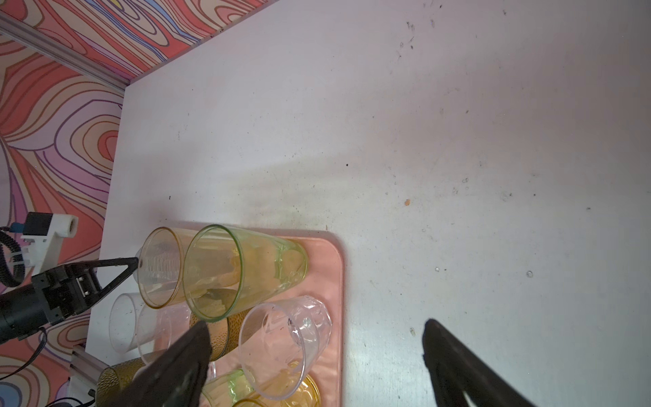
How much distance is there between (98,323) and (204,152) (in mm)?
509

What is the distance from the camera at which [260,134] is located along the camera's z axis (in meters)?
0.407

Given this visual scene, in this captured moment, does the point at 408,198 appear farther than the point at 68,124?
No

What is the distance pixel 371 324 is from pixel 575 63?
1.074 ft

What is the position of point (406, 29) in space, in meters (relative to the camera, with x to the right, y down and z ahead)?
(0.128, -0.221, 0.309)

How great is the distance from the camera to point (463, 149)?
25.7cm

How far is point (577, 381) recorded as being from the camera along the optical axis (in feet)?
0.631

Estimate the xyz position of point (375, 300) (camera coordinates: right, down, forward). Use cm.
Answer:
(7.6, 11.1, 27.7)

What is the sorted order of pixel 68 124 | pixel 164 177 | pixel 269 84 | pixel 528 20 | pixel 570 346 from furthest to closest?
pixel 68 124, pixel 164 177, pixel 269 84, pixel 528 20, pixel 570 346

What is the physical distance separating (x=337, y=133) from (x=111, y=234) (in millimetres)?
660

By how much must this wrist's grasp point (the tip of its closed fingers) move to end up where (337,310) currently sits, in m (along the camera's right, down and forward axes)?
(0.033, 0.080, 0.200)

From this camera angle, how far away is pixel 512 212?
0.228 metres

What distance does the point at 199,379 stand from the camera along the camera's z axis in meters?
0.085

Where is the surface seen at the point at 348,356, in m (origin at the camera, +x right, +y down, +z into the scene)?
(0.044, 0.177, 0.281)

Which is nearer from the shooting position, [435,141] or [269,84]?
[435,141]

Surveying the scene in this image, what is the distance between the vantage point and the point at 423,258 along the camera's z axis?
259 mm

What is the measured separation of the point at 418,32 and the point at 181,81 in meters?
0.529

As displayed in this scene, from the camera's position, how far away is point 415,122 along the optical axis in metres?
0.285

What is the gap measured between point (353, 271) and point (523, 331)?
0.169 meters

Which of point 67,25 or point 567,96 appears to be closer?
point 567,96

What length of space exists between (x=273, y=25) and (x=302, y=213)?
0.350 meters

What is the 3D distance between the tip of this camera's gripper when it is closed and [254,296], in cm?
14.2

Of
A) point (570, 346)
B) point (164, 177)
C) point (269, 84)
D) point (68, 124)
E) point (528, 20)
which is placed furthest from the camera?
point (68, 124)

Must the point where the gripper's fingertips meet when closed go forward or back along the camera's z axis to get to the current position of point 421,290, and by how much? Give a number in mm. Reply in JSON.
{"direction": "forward", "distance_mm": 161}

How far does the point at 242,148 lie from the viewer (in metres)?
0.423

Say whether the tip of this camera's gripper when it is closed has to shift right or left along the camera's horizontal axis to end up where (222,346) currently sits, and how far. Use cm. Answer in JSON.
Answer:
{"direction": "left", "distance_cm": 10.6}

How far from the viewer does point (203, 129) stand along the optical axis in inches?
19.19
